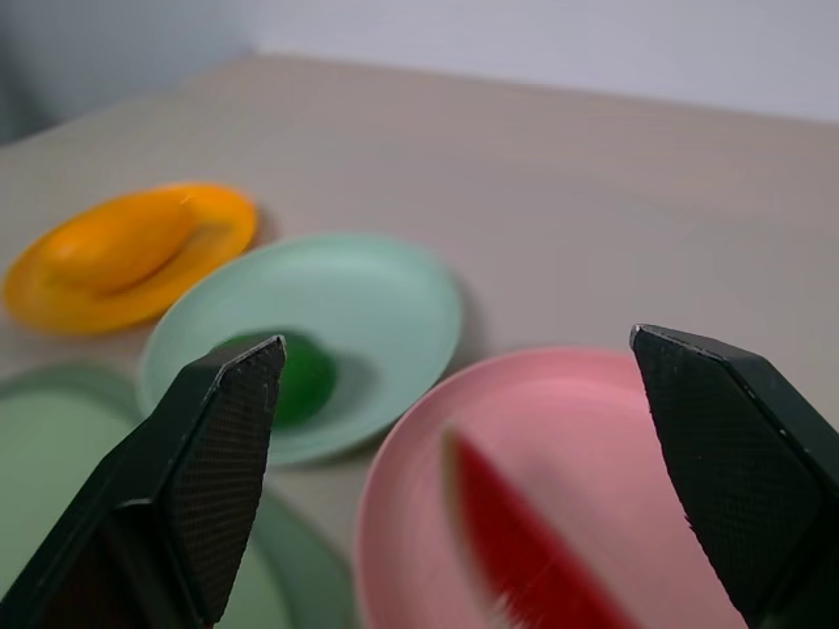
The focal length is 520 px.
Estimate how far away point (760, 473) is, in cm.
6.6
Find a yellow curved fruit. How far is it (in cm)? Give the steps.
Pixel: (121, 241)
Edge pixels: (54, 275), (188, 208)
Span in the image = sqrt((188 - 54)**2 + (275 - 208)**2) = 150 px
Real span ~ 11.8 cm
Distance from the camera = focal length * real span / span in the image = 520 * 11.8 / 150 = 40.9 cm
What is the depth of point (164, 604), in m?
0.061
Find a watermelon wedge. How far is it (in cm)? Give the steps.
Pixel: (534, 583)
Edge pixels: (477, 584), (548, 525)
Span in the image = sqrt((548 - 477)**2 + (584 - 525)**2) = 92 px
Real span ~ 3.8 cm
Distance from the camera = focal length * real span / span in the image = 520 * 3.8 / 92 = 21.5 cm
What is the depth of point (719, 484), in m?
0.075
